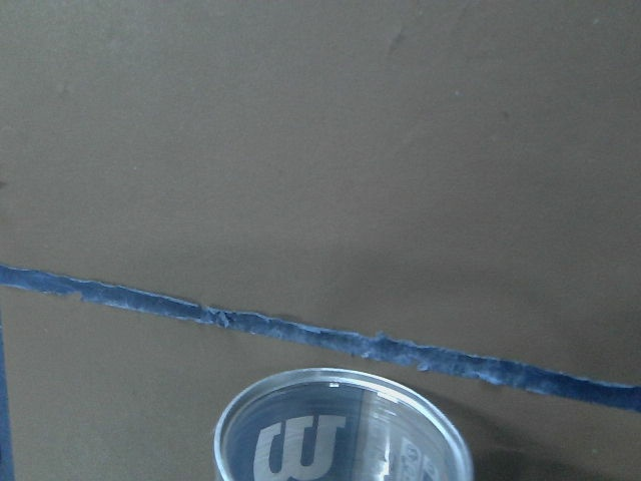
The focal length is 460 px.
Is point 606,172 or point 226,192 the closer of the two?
point 606,172

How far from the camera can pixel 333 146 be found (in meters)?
0.158

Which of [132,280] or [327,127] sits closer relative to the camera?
[327,127]

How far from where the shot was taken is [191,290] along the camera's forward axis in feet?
0.598

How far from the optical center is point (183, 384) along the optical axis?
193mm

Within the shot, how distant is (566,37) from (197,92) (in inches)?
4.69

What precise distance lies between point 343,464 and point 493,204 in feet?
0.342

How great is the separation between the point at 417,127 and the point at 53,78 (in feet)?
0.446

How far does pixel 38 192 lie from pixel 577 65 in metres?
0.199

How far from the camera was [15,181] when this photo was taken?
0.616 feet

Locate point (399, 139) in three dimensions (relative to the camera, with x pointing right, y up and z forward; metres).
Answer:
(0.026, 0.034, 0.153)

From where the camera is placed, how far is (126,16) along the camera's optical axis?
0.163 m

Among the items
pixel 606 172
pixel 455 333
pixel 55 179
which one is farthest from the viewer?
pixel 55 179

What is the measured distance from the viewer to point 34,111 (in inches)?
7.05

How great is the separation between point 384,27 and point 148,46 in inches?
3.25

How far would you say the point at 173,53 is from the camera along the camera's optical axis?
16.3cm

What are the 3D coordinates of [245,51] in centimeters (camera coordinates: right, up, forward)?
(-2.5, 6.5, 15.7)

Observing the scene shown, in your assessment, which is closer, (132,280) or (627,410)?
(627,410)

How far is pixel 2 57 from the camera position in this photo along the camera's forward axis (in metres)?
0.177

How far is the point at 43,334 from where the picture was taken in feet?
0.665

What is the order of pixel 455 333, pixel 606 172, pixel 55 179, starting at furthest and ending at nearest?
1. pixel 55 179
2. pixel 455 333
3. pixel 606 172

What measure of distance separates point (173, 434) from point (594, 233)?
0.592 feet

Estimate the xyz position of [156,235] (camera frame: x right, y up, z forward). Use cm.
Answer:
(-6.3, 0.2, 18.0)
